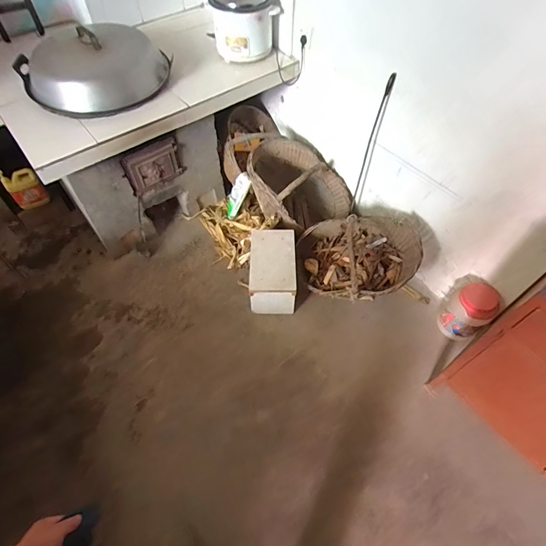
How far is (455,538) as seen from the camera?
131.1cm

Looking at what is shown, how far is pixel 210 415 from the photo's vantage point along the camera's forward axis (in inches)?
61.28

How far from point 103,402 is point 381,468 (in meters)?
1.203

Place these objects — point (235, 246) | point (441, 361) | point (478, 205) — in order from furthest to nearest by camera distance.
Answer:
1. point (235, 246)
2. point (441, 361)
3. point (478, 205)

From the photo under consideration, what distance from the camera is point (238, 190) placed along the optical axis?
202.3cm

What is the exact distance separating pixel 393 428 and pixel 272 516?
591 mm

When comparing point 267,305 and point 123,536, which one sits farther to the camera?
point 267,305

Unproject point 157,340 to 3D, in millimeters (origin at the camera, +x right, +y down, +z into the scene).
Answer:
(-567, 329, 1768)

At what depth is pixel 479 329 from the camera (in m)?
1.576

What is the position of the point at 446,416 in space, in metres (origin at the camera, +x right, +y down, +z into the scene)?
(0.714, 0.590, 1.488)

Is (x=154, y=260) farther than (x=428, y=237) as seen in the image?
Yes

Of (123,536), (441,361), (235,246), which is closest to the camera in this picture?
(123,536)

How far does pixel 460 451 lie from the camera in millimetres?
1420

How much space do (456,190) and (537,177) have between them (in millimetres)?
289

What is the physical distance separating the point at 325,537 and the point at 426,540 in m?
0.350

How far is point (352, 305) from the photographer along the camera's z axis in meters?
1.769

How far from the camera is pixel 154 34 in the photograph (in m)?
2.393

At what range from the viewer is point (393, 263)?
5.662 feet

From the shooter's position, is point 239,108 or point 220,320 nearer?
point 220,320

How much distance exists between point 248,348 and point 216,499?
606 mm

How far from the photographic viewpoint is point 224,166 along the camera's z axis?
218.7 centimetres

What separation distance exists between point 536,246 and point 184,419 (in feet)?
5.070

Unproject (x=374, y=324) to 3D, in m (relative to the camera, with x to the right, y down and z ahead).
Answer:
(0.483, 0.244, 1.723)
